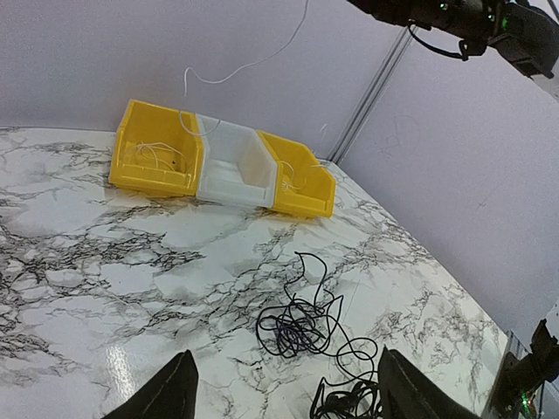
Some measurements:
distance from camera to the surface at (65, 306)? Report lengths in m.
It's roughly 0.204 meters from the lens.
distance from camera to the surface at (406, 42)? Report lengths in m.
It's roughly 0.721 meters from the lens.
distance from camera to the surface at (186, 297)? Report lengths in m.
It's roughly 0.284 meters from the lens.
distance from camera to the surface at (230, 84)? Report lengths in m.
It's roughly 0.577 meters from the lens.
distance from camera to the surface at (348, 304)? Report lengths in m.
It's roughly 0.385 meters from the lens.
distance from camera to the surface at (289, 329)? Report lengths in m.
It's roughly 0.307 meters from the lens.
